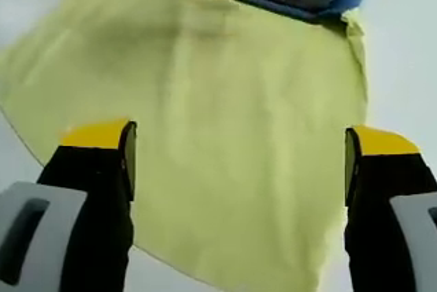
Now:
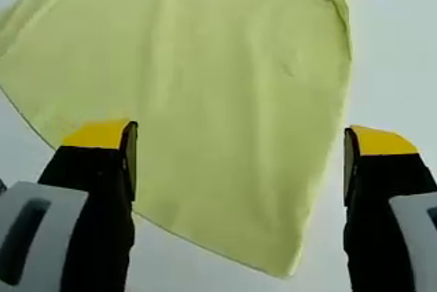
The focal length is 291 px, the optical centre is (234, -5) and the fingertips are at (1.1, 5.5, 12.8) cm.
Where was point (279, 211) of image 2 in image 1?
[297, 253]
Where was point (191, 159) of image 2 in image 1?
[211, 204]
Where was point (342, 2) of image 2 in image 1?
[358, 41]
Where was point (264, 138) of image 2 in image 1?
[282, 183]
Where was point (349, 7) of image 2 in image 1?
[364, 47]
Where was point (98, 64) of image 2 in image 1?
[112, 105]
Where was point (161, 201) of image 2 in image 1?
[182, 247]
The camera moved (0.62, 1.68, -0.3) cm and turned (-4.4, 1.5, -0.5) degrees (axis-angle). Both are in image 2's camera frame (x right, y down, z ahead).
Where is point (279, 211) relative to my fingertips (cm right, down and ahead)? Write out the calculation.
Same point in image 1: (297, 253)
Lens distortion: too large to triangulate
Depth: about 12.8 cm
Right of the camera: about 2.5 cm
Down from the camera: about 12.0 cm
Offset = (right, down, depth) - fingertips = (2.5, 12.0, 12.8) - (1.1, 5.5, 12.8) = (1.4, 6.5, 0.0) cm
Is that point where the fingertips would close? no
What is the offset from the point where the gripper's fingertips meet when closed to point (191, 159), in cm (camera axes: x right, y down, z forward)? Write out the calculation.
Same point in image 1: (211, 204)
Lens distortion: too large to triangulate
Depth: about 15.6 cm
Right of the camera: about -2.6 cm
Down from the camera: about 9.9 cm
Offset = (right, down, depth) - fingertips = (-2.6, 9.9, 15.6) - (1.1, 5.5, 12.8) = (-3.7, 4.4, 2.8) cm
Is that point where the fingertips would close? no
